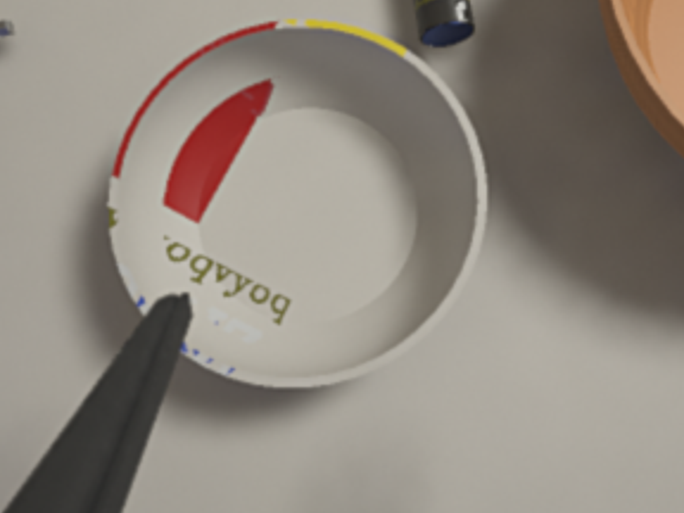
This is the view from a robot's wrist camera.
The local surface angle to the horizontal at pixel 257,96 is 43 deg.
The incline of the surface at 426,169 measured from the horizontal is 41 deg.
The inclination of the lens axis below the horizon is 81 deg.
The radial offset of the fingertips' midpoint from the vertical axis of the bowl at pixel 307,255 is 3.9 cm.
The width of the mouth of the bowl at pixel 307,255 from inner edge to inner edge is 7.7 cm.
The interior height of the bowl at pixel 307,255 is 2.1 cm.
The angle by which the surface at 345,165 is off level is 0 deg.
